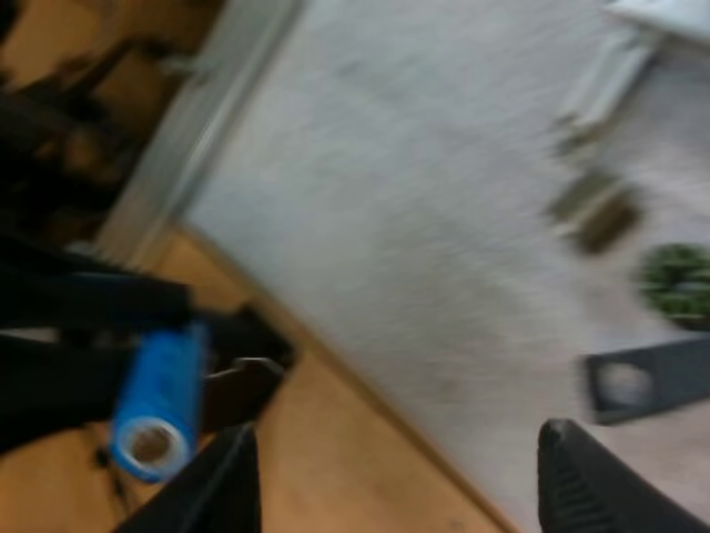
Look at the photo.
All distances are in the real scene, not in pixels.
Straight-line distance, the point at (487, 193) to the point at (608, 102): 0.095 metres.
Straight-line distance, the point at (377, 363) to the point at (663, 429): 0.189 metres.
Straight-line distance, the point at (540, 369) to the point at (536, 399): 0.018 metres.
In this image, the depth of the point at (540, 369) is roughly 0.407 metres.
